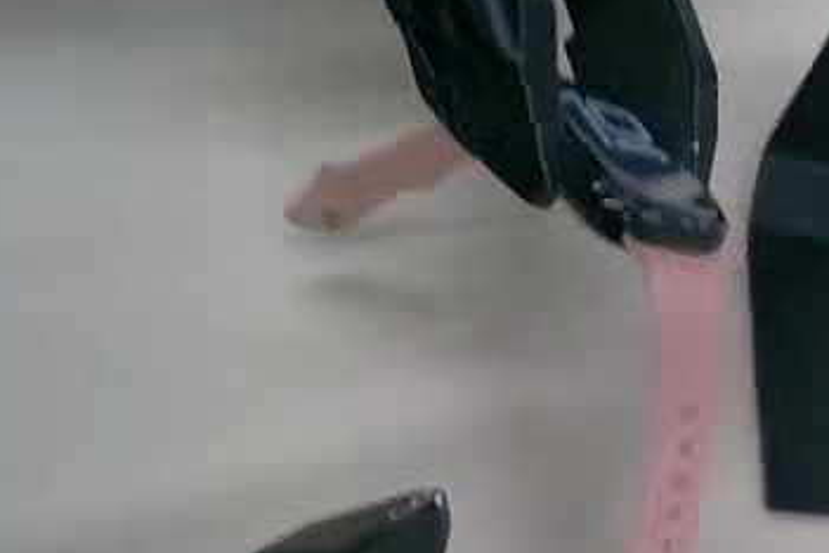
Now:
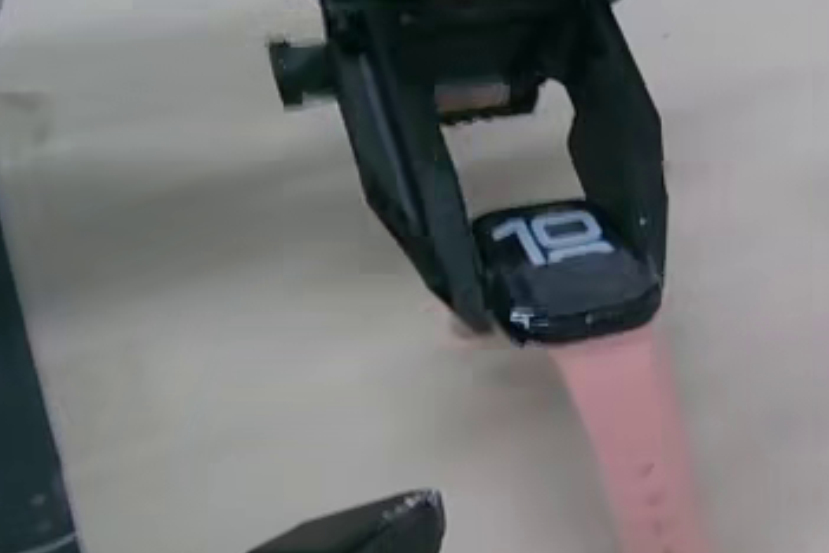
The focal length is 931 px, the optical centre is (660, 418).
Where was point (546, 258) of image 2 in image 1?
moved
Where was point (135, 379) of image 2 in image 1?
out of view
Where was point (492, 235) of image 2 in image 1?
moved
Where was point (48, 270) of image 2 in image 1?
out of view
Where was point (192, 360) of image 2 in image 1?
out of view
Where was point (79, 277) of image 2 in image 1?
out of view
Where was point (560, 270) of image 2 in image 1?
moved
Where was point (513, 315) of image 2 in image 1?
moved
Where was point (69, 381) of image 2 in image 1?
out of view
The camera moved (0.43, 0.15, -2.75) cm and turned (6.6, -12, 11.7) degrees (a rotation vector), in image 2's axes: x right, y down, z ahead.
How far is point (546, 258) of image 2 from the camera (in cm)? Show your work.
Match in image 1: it moved, so can't triangulate
Depth by eye: about 18.6 cm
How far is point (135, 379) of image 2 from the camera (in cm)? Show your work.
Match in image 1: out of view, so can't triangulate
Depth by eye: about 28.2 cm
